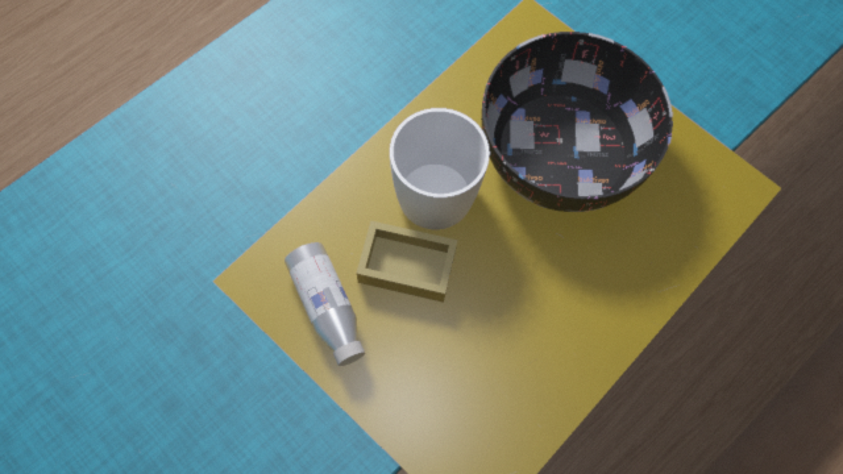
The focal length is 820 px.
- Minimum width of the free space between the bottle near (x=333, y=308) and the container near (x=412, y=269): 2 centimetres
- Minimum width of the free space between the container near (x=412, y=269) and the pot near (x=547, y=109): 8 centimetres
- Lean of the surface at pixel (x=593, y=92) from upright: 34 degrees
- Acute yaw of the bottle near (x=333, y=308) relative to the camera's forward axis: 29 degrees
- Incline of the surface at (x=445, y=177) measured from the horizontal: 0 degrees
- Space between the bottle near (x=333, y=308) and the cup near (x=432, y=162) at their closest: 9 centimetres
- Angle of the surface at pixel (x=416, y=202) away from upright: 3 degrees
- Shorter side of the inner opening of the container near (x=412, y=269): 5 centimetres
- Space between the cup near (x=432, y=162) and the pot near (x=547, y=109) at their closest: 1 centimetre
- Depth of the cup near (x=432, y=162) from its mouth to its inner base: 11 centimetres
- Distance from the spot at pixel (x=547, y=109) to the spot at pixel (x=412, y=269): 26 centimetres
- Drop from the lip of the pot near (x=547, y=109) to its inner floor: 9 centimetres
